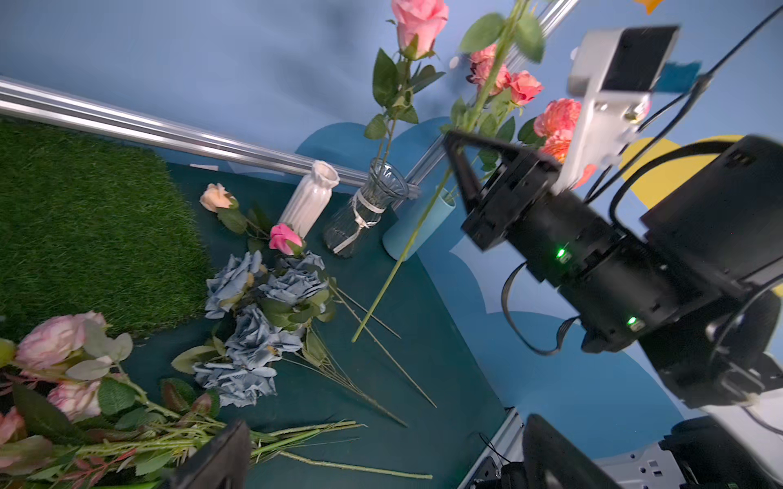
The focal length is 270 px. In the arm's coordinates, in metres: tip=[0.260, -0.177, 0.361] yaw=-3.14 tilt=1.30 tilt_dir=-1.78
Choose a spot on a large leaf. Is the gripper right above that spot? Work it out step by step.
Large leaf: pixel (69, 435)
Spot straight below the gripper: below the image
Error right in the image: about -0.121 m
Error up in the image: about 0.032 m
Image right, in the arm's axes = (cos(yaw), sin(yaw)) = (cos(-3.14), sin(-3.14)) = (-1.000, -0.002)
Image up, in the arm's axes = (-sin(yaw), cos(yaw)) = (0.002, -1.000)
Move = error right * image right + error up * image up = -0.121 * (-1.000, -0.002) + 0.032 * (0.002, -1.000) = (0.121, -0.032) m
Target = tip + move = (0.260, -0.177) + (0.121, -0.032) = (0.381, -0.209) m
Distance to move = sqrt(0.121^2 + (-0.032)^2) = 0.125 m
Lined up (within 0.02 m)? 0.125 >= 0.02, so no
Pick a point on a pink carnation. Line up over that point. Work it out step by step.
Pink carnation: pixel (558, 117)
Spot straight below the gripper: below the image
Error right in the image: about 0.221 m
Error up in the image: about 0.374 m
Image right, in the arm's axes = (cos(yaw), sin(yaw)) = (cos(-3.14), sin(-3.14)) = (-1.000, -0.002)
Image up, in the arm's axes = (-sin(yaw), cos(yaw)) = (0.002, -1.000)
Move = error right * image right + error up * image up = 0.221 * (-1.000, -0.002) + 0.374 * (0.002, -1.000) = (-0.220, -0.374) m
Target = tip + move = (0.260, -0.177) + (-0.220, -0.374) = (0.040, -0.551) m
Distance to move = sqrt((-0.220)^2 + (-0.374)^2) = 0.434 m
Already lined up (within 0.02 m)? 0.434 >= 0.02, so no
